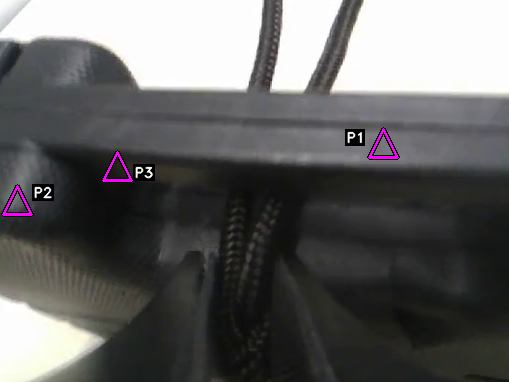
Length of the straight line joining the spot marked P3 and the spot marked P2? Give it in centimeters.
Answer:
2.0
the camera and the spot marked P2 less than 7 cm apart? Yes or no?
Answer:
No
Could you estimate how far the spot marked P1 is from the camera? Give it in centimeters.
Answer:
8.6
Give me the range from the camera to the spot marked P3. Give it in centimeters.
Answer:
10.0
